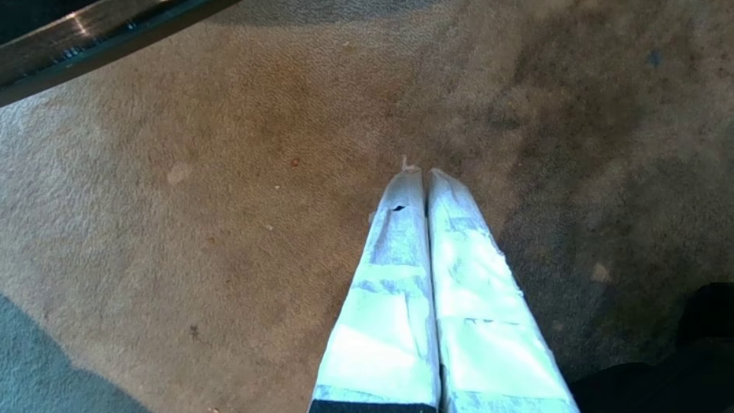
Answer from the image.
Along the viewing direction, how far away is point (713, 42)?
about 0.488 m

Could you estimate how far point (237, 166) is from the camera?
about 0.529 m

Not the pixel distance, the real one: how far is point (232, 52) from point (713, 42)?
about 0.472 m

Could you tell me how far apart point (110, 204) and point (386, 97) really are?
about 0.312 m

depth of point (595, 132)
about 0.507 m

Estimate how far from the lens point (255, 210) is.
about 0.535 m

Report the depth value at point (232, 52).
about 0.512 m

